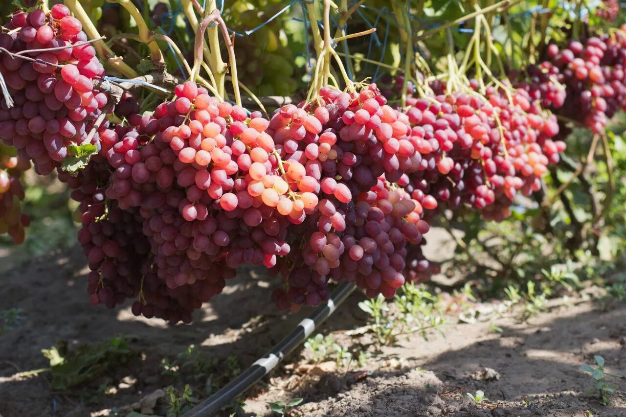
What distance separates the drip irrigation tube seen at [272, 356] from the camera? 51.0 in
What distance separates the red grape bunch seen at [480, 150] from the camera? 51.2 in
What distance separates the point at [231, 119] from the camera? 42.6 in
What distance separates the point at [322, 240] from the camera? 43.2 in
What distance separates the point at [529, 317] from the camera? 60.4 in
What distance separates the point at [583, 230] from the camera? 71.6 in
